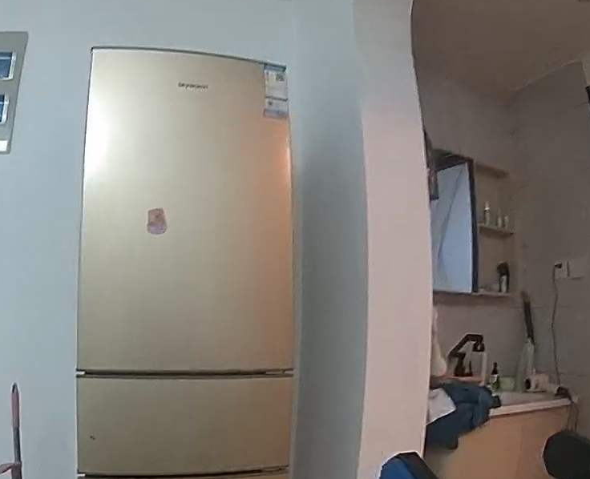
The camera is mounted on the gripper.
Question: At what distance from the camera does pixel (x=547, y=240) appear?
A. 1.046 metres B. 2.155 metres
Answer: B. 2.155 metres

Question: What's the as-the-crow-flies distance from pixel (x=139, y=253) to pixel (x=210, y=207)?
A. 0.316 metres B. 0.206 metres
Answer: B. 0.206 metres

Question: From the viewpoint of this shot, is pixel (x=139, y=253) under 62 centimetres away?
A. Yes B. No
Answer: B. No

